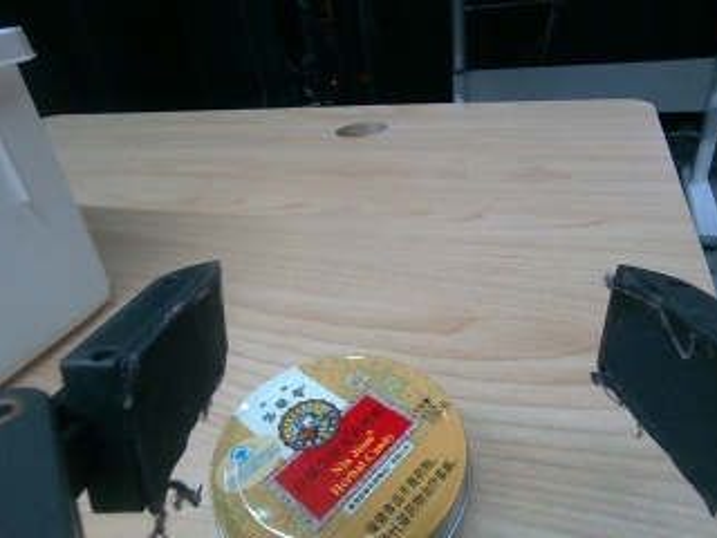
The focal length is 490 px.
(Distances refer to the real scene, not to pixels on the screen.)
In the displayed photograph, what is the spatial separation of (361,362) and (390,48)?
209.3 centimetres

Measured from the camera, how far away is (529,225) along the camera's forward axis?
0.889 ft

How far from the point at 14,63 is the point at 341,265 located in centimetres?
16.5

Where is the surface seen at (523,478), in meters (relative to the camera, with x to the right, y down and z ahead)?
(0.049, 0.062, 0.144)

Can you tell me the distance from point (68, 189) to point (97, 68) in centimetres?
225.9

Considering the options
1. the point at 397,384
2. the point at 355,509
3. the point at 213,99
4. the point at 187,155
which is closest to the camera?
the point at 355,509

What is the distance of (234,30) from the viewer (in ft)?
6.536

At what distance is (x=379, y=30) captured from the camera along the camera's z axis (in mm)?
1988

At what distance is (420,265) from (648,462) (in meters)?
0.134

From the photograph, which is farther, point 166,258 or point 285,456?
point 166,258

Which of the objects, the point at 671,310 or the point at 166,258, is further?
the point at 166,258

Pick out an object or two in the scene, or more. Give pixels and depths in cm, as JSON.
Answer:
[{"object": "round herbal candy tin", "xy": [343, 460], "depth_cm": 12.9}]

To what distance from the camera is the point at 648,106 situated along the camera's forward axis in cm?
42.0

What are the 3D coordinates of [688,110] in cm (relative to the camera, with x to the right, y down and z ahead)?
(93.6, -44.8, 135.7)

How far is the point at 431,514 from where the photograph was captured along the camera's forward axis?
4.48 inches

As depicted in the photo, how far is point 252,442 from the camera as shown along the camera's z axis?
138 mm

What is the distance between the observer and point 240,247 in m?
0.292

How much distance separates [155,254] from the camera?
0.300 metres
